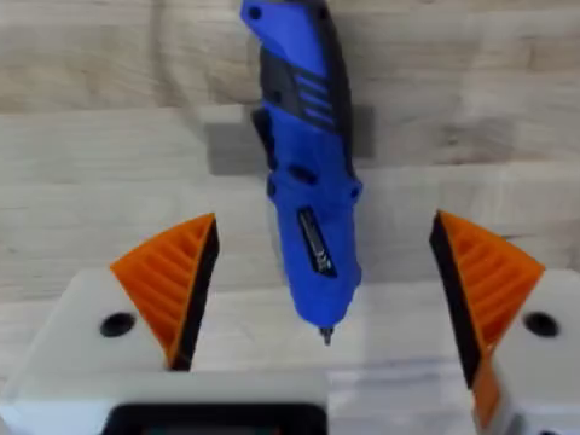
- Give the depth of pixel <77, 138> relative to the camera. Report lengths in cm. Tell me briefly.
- Roughly 27.6 centimetres from the viewpoint.
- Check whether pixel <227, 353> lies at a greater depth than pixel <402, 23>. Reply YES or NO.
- YES.
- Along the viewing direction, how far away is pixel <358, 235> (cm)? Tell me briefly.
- Somewhere near 30.8 centimetres.
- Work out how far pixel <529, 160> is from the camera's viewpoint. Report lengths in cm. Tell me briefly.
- Roughly 28.2 centimetres.
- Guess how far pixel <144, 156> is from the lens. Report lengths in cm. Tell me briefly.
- Approximately 28.1 centimetres.
